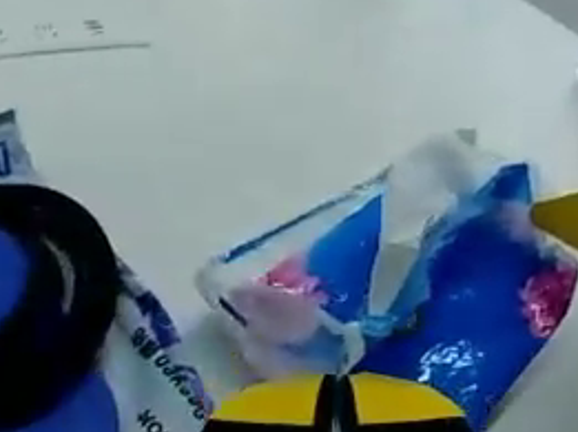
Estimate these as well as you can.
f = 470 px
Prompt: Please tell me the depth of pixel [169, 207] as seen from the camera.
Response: Estimated at 22.0 centimeters.

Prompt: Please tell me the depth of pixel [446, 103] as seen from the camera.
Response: Estimated at 41.1 centimeters.

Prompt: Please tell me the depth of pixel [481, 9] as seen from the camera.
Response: Estimated at 87.3 centimeters.

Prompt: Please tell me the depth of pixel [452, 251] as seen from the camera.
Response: Estimated at 16.1 centimeters.

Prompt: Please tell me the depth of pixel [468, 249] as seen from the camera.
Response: Estimated at 16.5 centimeters.

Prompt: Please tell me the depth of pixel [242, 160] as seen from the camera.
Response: Estimated at 26.2 centimeters.

